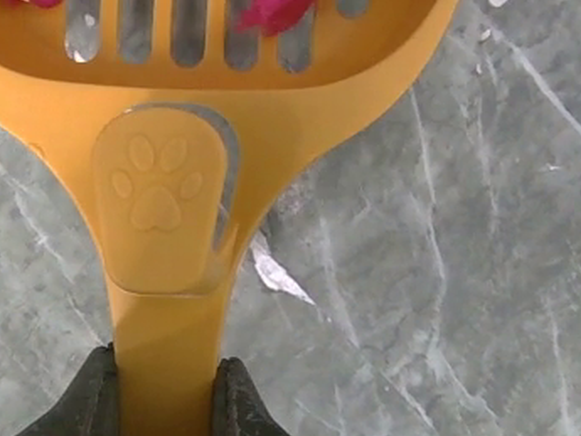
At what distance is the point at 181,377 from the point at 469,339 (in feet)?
0.368

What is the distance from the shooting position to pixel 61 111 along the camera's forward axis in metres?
0.121

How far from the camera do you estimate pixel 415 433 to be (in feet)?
0.723

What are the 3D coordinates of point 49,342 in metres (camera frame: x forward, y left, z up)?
(0.197, 0.068, -0.035)

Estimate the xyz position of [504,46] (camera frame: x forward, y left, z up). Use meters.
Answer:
(0.185, -0.050, 0.041)

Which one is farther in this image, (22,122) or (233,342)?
(233,342)

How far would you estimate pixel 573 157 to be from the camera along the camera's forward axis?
0.645 ft

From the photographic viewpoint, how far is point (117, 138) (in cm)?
11.0

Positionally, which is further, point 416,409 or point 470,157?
point 416,409

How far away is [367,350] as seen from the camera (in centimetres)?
20.9

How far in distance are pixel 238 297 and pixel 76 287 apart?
0.146 ft

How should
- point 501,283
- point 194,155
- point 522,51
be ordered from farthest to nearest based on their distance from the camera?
point 501,283 → point 522,51 → point 194,155

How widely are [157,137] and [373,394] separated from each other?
0.130 meters

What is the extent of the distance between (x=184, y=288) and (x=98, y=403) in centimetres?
2.3

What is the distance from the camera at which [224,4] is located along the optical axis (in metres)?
0.142

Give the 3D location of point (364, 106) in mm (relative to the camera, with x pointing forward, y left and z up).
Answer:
(128, -12, 19)

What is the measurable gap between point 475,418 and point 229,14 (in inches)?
5.63

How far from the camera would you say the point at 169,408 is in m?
0.123

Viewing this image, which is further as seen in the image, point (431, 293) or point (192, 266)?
point (431, 293)

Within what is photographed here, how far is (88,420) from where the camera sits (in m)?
0.100

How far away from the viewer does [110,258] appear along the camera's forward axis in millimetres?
114

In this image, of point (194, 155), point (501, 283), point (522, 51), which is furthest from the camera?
point (501, 283)

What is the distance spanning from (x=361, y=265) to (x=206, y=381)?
0.274 feet
